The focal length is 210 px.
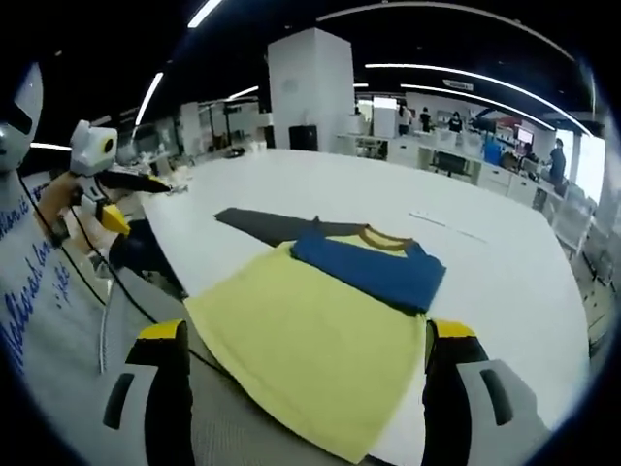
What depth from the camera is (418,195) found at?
2.248 feet

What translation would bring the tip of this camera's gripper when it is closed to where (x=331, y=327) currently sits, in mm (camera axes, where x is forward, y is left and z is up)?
(156, -26, -85)

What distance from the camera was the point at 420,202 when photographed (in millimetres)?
634

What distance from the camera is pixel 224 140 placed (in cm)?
517.9

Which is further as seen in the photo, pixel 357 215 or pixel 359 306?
pixel 357 215

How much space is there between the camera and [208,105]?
4.48 metres

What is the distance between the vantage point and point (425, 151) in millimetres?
2194

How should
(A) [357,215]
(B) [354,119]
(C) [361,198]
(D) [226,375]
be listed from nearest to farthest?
(D) [226,375] < (A) [357,215] < (C) [361,198] < (B) [354,119]

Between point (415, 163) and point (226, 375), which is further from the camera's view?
point (415, 163)

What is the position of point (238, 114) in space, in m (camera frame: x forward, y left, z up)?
(5.055, 2.006, 3.516)

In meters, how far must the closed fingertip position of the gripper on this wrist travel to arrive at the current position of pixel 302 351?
0.17

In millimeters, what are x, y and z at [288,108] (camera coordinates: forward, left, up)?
(2814, 285, 1990)

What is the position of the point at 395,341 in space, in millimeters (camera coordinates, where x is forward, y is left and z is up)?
(249, -129, -156)

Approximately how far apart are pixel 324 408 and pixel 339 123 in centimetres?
334.5

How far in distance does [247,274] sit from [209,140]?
5.96 metres

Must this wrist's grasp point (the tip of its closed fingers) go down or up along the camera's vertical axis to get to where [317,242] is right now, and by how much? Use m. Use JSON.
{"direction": "up", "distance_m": 0.037}

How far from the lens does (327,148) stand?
2900 mm

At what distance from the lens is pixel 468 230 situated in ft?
1.54

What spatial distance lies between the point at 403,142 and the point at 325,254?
2251 mm

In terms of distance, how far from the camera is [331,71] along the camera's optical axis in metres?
2.38

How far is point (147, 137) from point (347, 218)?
5865 mm

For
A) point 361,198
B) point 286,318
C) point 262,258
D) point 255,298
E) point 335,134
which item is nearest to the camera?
point 286,318

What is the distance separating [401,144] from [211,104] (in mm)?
5233

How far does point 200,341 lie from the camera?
263 millimetres

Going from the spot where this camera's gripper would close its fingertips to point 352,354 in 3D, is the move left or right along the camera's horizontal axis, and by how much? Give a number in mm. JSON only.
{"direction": "right", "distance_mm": 52}

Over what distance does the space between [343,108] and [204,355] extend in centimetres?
348.6

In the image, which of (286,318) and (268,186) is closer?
(286,318)
